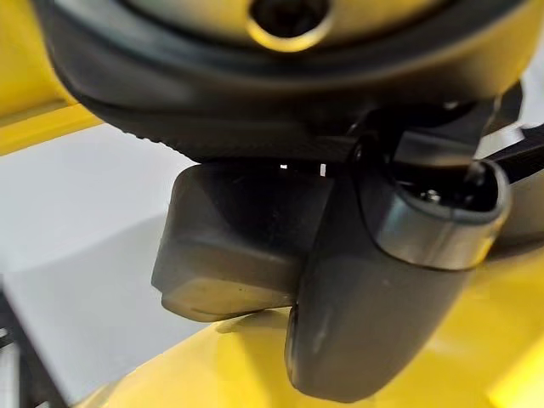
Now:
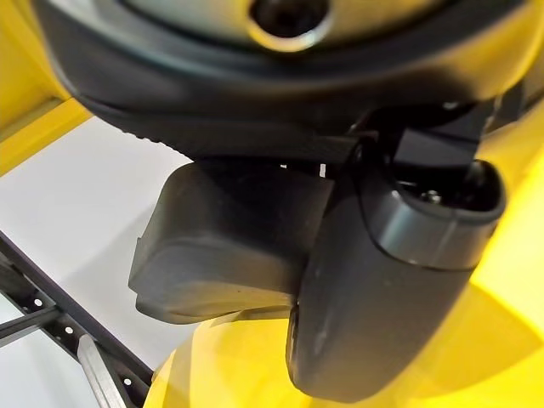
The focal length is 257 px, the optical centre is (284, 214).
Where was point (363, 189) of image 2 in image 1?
on the gripper
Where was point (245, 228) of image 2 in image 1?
moved
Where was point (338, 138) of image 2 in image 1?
on the gripper
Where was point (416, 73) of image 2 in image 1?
on the gripper
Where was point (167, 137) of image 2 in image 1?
on the gripper
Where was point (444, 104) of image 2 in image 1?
on the gripper
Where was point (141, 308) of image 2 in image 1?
on the gripper
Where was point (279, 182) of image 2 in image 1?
moved
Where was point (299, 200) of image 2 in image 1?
moved
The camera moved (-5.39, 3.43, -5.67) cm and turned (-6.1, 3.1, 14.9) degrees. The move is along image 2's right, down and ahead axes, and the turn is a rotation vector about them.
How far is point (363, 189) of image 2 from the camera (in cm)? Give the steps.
Same point in image 1: it moves with the camera, so can't triangulate
Depth by eye: about 5.7 cm
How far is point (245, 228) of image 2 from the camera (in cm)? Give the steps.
Same point in image 1: it moved, so can't triangulate
Depth by eye: about 7.9 cm
